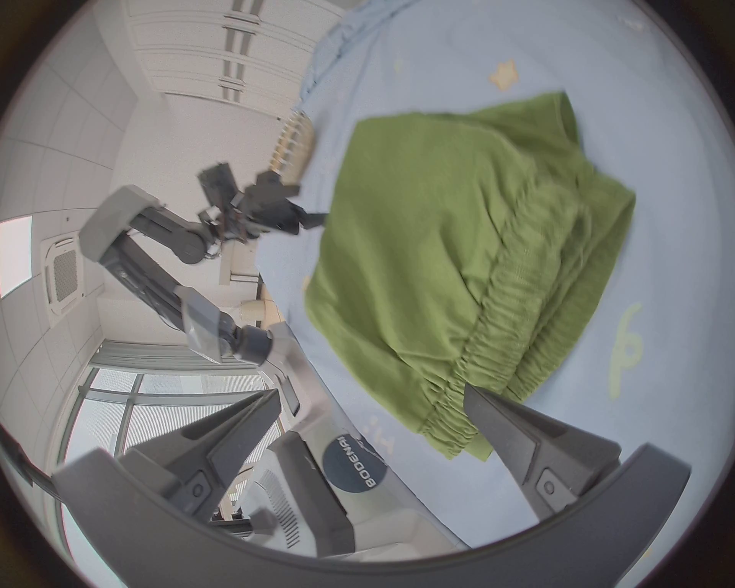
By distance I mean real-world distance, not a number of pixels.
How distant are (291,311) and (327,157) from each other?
0.356 m

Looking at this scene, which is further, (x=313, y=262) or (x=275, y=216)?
(x=313, y=262)

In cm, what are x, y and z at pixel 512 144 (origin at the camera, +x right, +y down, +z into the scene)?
(9.3, -9.5, 8.9)

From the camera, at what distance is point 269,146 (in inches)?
79.03

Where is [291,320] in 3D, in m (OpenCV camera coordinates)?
(-0.179, 0.063, 0.453)

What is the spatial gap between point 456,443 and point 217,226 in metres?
0.378

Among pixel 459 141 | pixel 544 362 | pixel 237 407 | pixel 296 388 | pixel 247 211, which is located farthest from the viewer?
pixel 296 388

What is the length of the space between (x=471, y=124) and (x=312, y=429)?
14.29 inches

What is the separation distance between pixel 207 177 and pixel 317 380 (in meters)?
0.363

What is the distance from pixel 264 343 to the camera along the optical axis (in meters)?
0.404

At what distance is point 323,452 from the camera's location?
0.202 meters

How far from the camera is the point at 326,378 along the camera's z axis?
30.6 cm

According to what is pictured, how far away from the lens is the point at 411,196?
0.158 metres

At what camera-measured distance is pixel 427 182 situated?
145mm

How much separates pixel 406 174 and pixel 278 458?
34.2cm

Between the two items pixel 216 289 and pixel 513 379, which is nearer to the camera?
pixel 513 379

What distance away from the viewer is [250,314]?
119.11 inches

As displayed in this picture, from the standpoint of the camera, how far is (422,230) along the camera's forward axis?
154 mm

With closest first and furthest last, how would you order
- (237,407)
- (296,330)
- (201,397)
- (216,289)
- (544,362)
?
(237,407) → (544,362) → (296,330) → (201,397) → (216,289)

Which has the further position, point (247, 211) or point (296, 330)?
point (296, 330)

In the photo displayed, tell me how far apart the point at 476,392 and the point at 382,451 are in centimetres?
18.7

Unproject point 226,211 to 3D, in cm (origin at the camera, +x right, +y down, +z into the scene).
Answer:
(-20.3, -12.0, 23.8)

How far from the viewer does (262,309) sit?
10.303ft
